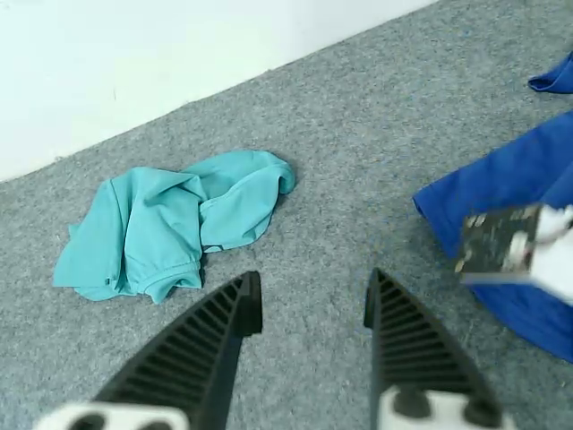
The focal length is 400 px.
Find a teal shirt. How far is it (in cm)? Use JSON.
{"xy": [171, 224], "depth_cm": 36.5}
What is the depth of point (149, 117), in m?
0.50
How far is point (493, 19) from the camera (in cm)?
42.7
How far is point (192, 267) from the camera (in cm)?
36.4
